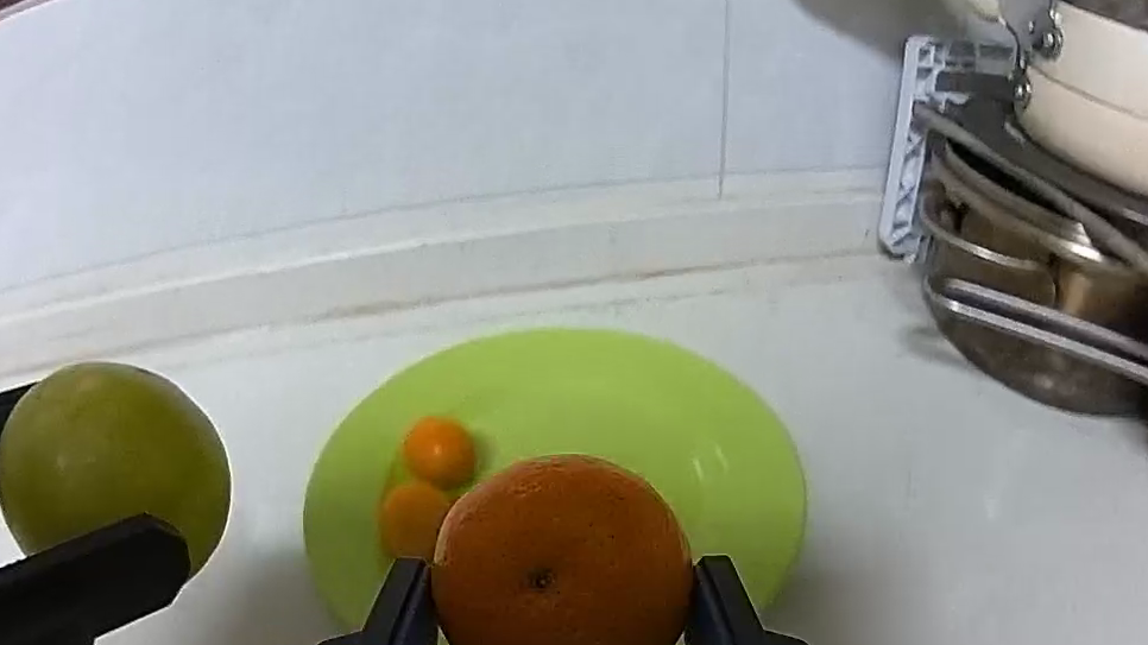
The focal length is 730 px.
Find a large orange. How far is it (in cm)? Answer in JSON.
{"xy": [560, 566], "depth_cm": 10.3}
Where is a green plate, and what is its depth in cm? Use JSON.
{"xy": [645, 404], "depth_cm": 37.4}
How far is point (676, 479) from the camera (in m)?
0.336
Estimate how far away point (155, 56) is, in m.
0.359
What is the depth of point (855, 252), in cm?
50.8
